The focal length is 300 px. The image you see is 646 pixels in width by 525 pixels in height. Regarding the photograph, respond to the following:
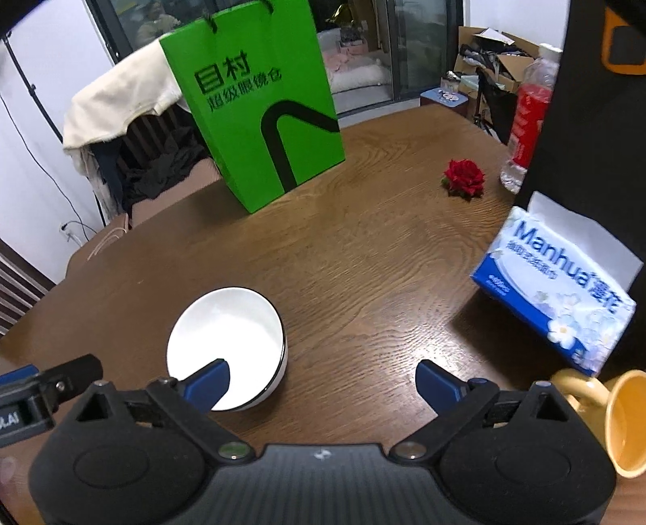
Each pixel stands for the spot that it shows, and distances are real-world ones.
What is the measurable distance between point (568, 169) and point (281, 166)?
34.9 centimetres

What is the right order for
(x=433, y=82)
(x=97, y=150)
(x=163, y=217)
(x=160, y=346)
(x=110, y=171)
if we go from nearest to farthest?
(x=160, y=346), (x=163, y=217), (x=97, y=150), (x=110, y=171), (x=433, y=82)

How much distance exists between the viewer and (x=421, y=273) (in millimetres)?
316

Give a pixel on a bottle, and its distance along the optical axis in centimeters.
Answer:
(529, 117), 25.0 centimeters

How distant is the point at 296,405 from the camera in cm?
26.9

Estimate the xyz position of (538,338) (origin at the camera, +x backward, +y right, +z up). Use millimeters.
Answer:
(-254, 225, -48)

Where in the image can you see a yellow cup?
(622, 420)

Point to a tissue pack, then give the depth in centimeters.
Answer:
(557, 291), 18.1 centimeters

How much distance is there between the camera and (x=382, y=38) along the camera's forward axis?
2.470m

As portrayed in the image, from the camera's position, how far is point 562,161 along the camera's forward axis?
198 millimetres

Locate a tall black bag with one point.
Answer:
(594, 141)

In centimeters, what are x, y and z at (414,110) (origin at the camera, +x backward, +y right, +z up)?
(-49.7, 17.9, 36.1)

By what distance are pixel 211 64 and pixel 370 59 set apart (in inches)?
124.55

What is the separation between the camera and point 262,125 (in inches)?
12.76

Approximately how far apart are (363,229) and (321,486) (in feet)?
1.103

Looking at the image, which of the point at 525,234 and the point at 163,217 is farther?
the point at 163,217

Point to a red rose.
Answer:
(464, 178)

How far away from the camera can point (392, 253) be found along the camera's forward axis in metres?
0.335

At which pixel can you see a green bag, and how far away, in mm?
(259, 105), 302 mm

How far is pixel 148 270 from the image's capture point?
1.286ft

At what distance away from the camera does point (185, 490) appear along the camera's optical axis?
4.1 cm

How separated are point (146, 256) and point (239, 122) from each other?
0.252 metres

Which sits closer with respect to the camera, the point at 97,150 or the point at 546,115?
the point at 546,115
